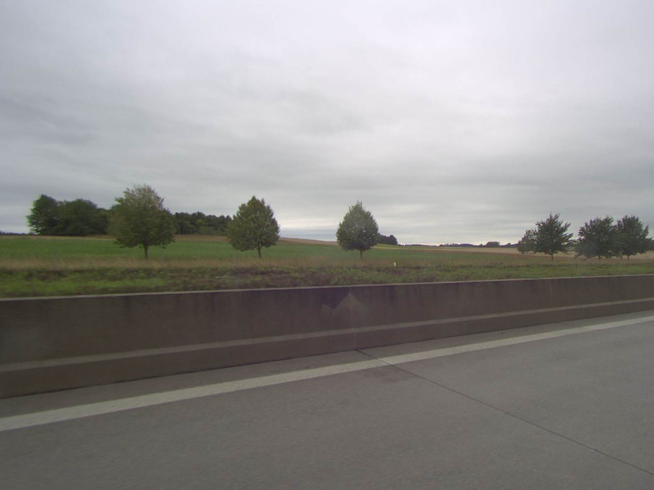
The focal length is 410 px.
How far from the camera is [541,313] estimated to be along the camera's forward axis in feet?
26.8

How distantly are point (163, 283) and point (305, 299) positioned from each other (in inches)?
72.0

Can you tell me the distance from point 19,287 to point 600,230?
263ft

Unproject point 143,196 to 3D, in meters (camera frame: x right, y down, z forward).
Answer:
(-14.86, -3.80, 34.52)

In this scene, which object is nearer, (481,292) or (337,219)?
(481,292)

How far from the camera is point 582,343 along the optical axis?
632 centimetres

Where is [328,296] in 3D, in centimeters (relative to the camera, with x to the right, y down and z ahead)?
(3, 71, 594)

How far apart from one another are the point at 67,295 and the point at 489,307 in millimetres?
6531

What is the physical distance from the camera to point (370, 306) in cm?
629

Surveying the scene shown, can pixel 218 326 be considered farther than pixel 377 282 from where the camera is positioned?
No

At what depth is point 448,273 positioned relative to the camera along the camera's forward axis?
27.9ft

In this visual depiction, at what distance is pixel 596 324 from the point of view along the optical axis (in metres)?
7.79

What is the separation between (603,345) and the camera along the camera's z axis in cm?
607

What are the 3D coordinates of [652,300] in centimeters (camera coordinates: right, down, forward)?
(881, 145, 1054)

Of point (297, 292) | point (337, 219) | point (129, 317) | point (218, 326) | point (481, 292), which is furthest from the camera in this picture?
point (337, 219)

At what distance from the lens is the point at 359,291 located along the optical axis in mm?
6209

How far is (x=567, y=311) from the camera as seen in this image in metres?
8.66

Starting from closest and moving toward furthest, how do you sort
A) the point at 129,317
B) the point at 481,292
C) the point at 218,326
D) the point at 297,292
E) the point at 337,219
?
the point at 129,317
the point at 218,326
the point at 297,292
the point at 481,292
the point at 337,219

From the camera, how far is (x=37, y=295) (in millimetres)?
4606

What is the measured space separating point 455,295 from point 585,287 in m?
4.23

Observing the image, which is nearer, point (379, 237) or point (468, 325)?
point (468, 325)

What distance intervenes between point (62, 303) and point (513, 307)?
722 centimetres

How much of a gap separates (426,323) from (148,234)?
31.9 m
